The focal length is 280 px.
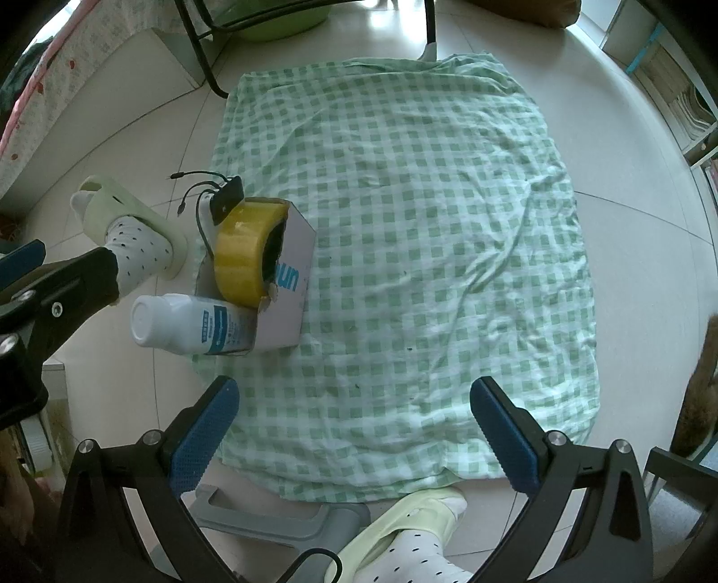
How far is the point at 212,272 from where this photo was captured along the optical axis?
265 millimetres

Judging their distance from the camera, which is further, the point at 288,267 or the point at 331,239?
the point at 331,239

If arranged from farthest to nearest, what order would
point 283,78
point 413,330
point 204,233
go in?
point 283,78 → point 413,330 → point 204,233

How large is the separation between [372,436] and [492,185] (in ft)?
1.239

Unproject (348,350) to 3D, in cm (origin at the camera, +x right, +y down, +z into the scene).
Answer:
(-0.6, 6.0, 33.9)

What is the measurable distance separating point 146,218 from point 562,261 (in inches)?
24.85

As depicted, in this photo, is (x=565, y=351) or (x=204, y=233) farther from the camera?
(x=565, y=351)

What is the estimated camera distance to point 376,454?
310mm

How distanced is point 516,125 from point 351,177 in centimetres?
30.3

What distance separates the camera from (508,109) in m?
0.336

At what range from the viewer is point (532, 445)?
0.061 m

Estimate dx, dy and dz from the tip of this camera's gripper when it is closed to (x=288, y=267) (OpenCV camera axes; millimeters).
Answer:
(-71, -73, 162)

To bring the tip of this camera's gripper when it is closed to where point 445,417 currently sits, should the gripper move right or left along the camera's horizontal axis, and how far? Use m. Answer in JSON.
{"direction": "right", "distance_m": 0.113}

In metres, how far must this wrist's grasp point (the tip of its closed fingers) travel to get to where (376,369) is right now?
0.211

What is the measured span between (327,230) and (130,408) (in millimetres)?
521

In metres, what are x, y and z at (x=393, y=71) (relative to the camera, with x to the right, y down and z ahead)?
(0.070, -0.404, 0.355)

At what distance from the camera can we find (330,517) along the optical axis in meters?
0.287

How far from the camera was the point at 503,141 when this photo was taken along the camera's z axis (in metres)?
0.334

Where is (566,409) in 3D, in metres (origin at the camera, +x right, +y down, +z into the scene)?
(0.294, 0.150, 0.276)

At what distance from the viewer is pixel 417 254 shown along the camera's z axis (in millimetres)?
340

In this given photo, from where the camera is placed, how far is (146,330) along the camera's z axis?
0.162 m

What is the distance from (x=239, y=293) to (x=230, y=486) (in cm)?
34.2

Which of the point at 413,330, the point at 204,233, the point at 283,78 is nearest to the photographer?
the point at 204,233

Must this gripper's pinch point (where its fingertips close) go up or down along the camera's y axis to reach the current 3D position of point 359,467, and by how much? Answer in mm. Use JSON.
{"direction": "down", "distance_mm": 174}

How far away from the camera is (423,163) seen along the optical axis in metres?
0.353

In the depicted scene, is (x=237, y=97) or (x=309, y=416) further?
(x=237, y=97)

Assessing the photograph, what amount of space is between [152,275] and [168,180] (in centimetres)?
24.3
